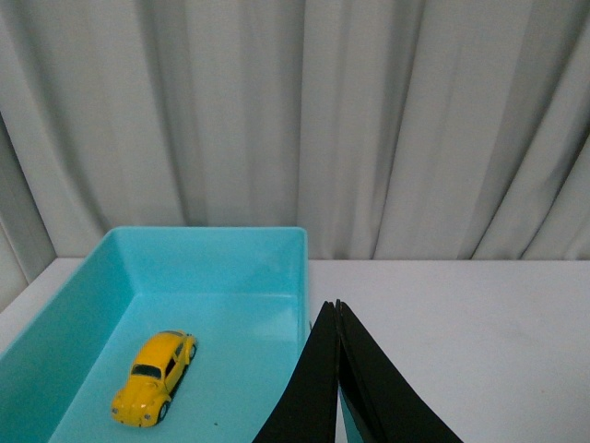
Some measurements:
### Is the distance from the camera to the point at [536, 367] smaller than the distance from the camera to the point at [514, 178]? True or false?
True

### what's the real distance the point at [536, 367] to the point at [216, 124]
45.8 centimeters

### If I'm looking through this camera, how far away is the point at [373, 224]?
53.3 centimeters

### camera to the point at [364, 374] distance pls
7.2 centimeters

